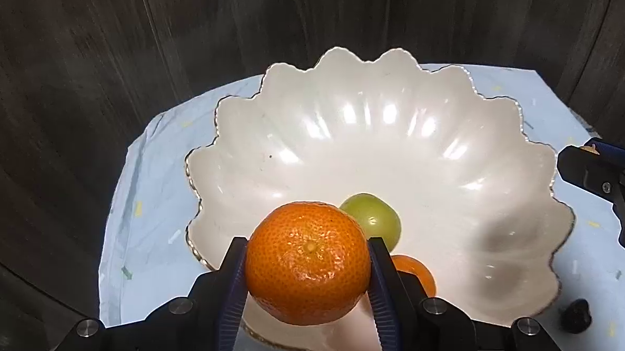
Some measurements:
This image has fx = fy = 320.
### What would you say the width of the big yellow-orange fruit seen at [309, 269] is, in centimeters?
I'd put it at 4.0 centimeters.

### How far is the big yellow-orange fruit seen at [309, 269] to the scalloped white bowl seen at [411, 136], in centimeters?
Roughly 23.8 centimeters in a straight line.

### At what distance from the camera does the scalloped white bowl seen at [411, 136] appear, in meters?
About 0.302 meters.

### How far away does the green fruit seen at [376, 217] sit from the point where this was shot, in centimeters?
20.3 centimeters or so.

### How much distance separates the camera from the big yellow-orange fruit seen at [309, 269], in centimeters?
Looks like 9.3 centimeters.

